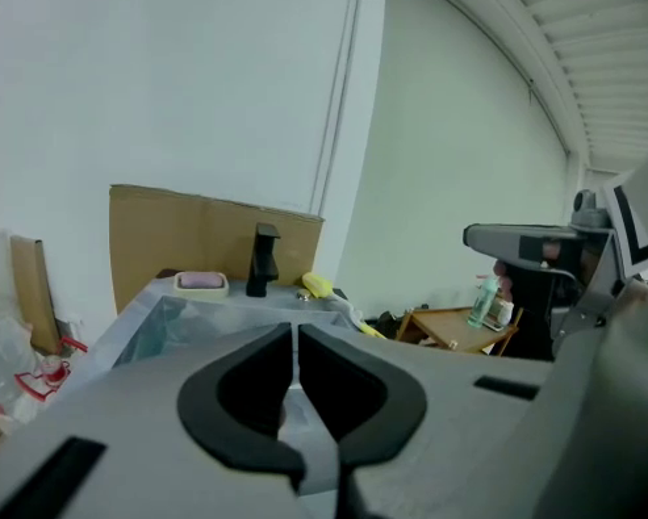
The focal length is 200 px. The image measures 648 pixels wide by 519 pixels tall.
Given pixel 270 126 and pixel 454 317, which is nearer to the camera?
pixel 270 126

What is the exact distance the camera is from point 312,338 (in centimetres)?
10.0

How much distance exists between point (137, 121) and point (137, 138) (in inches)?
1.97

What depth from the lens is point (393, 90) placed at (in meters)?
0.669

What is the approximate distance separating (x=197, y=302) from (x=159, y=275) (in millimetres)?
148

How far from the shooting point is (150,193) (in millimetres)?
378

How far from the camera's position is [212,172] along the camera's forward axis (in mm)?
435

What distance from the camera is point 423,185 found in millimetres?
879

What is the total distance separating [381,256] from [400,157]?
458mm

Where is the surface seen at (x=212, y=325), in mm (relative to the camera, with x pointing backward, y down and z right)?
(-400, 155, -246)

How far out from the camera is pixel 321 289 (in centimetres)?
51.7

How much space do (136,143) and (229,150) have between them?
0.893 ft

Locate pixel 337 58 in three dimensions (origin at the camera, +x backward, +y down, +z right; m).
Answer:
(-0.426, -0.607, 0.062)

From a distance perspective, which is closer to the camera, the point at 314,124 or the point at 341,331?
the point at 341,331

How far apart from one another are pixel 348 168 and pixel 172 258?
560 mm

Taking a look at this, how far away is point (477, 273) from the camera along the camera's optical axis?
127.0 centimetres

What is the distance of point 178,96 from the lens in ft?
1.075

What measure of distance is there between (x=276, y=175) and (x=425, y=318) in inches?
31.34

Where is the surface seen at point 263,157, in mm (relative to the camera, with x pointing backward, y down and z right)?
(-466, -273, -158)

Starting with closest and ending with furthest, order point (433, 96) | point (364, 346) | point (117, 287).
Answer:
point (364, 346) < point (117, 287) < point (433, 96)

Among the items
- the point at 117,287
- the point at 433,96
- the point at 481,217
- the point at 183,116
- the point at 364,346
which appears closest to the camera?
the point at 364,346

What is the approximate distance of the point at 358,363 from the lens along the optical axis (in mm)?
76
